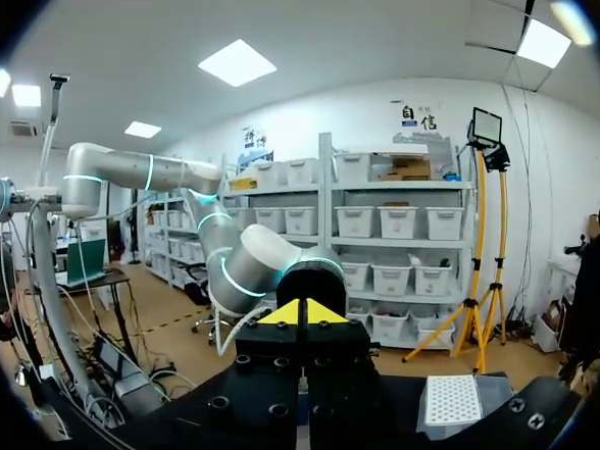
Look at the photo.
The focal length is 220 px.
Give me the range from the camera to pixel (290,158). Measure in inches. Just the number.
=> 94.0
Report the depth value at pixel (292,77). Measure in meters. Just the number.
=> 1.971
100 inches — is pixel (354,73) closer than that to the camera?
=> Yes
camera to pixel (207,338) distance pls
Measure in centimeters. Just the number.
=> 166.4
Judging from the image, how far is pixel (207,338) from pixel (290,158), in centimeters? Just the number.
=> 208.3
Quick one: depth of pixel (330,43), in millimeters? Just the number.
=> 1393
